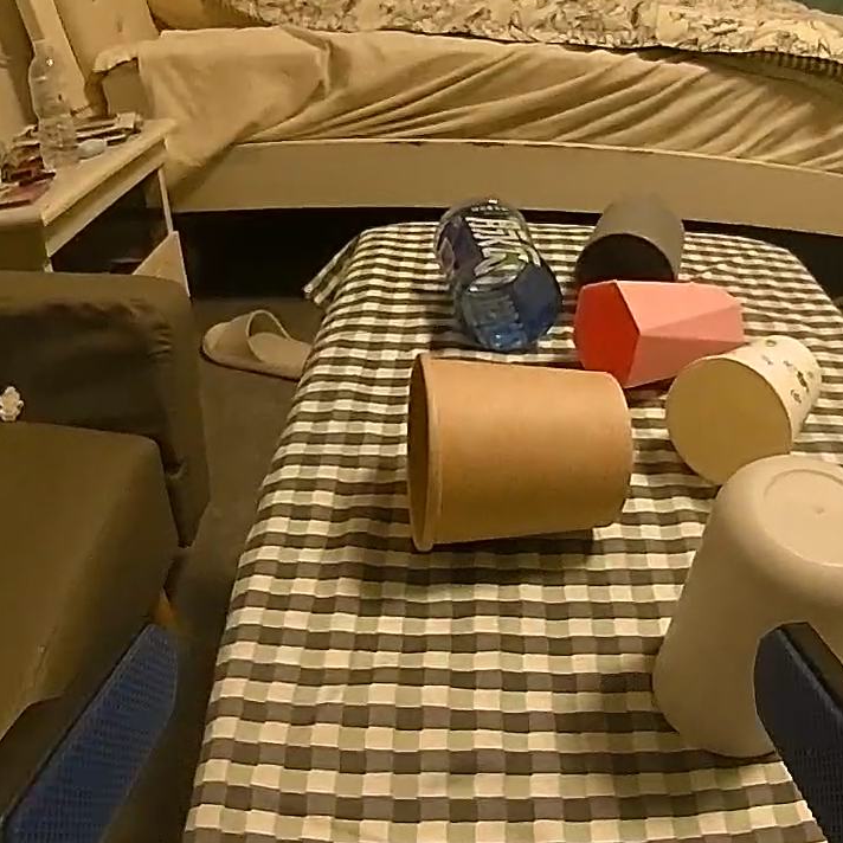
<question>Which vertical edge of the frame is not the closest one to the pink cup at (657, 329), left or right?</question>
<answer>left</answer>
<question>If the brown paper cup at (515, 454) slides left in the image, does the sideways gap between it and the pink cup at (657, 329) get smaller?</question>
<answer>no</answer>
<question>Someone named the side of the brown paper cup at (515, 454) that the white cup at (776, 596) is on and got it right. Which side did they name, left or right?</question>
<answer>right</answer>
